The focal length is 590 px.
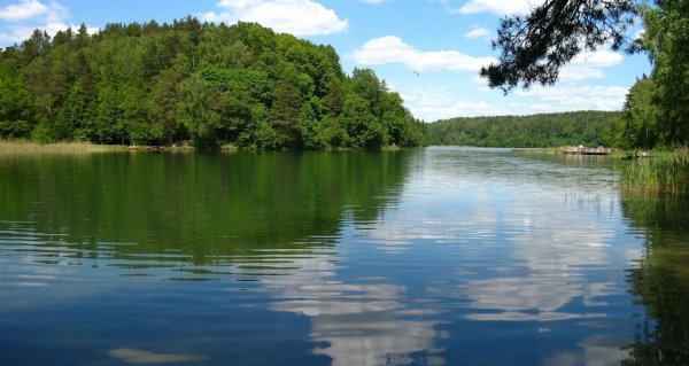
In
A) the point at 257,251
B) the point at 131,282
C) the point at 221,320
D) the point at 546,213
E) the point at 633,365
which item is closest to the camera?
the point at 633,365

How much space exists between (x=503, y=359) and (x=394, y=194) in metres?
21.4

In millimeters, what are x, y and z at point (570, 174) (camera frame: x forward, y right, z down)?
(46500, 17902, -638)

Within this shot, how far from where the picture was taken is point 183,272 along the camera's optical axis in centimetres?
1111

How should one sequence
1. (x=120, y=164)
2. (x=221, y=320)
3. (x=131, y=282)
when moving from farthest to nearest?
(x=120, y=164), (x=131, y=282), (x=221, y=320)

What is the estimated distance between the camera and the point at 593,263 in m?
12.6

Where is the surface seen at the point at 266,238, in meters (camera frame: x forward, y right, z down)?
(15.30, -2.02, 1.44)

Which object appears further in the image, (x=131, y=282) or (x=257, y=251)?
(x=257, y=251)

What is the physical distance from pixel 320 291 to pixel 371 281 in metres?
1.22

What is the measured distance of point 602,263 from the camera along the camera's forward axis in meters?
12.6

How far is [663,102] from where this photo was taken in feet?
136

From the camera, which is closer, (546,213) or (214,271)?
(214,271)

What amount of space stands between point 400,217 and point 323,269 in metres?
8.64

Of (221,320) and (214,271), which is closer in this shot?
(221,320)

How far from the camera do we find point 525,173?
47406mm

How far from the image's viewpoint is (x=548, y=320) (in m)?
8.23

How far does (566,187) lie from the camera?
33.9 metres

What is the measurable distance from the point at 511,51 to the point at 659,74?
33.2 metres

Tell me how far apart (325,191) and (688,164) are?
55.9ft

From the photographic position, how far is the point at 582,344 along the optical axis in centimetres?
722

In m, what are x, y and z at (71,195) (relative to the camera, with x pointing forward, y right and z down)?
(24.84, -11.56, 0.54)

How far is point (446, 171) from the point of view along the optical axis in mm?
48750

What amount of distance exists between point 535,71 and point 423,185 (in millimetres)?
21735
